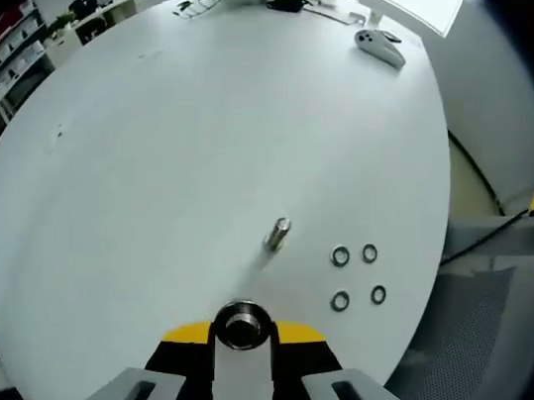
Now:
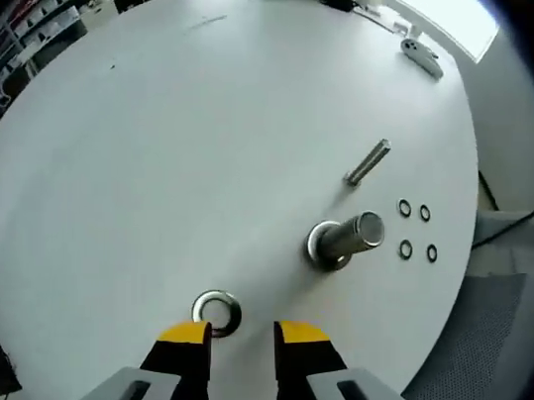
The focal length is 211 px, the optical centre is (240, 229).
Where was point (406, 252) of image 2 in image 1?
[341, 304]
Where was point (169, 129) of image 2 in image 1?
[105, 213]
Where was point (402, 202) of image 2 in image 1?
[338, 250]
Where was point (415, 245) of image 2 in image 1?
[354, 292]
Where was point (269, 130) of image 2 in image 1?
[187, 203]
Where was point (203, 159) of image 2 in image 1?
[134, 245]
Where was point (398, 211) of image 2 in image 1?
[332, 262]
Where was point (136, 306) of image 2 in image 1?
[110, 365]
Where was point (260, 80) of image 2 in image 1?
[180, 139]
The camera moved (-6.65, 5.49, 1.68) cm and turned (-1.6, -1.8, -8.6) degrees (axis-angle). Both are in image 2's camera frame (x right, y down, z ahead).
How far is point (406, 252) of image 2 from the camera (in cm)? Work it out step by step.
Same point in image 1: (341, 304)
Lens distortion: too large to triangulate
Estimated depth: about 14.9 cm
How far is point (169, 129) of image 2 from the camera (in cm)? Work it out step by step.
Same point in image 1: (105, 213)
Lens distortion: too large to triangulate
Estimated depth: about 18.2 cm
